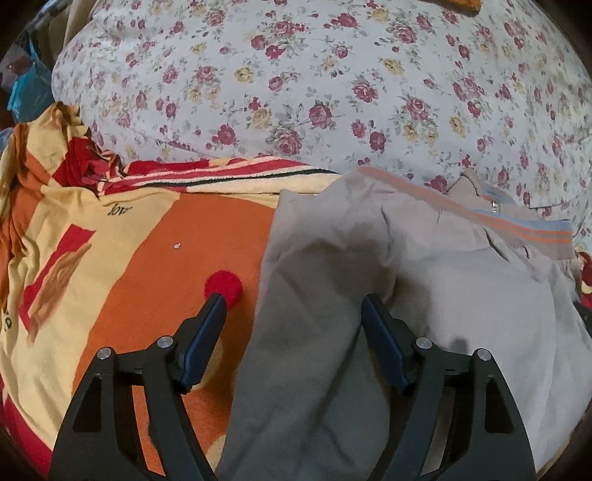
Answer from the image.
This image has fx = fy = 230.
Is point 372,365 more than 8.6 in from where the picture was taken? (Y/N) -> N.
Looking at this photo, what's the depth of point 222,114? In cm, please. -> Point 222,114 appears at a camera distance of 22.9 cm.
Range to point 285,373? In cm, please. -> Along the camera's viewing axis, point 285,373 is 8.1 cm out.
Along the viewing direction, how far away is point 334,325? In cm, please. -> From the viewpoint of this photo, point 334,325 is 9.7 cm away.
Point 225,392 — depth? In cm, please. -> Seen from the camera, point 225,392 lies at a depth of 10.2 cm.
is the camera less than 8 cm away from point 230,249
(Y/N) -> N.
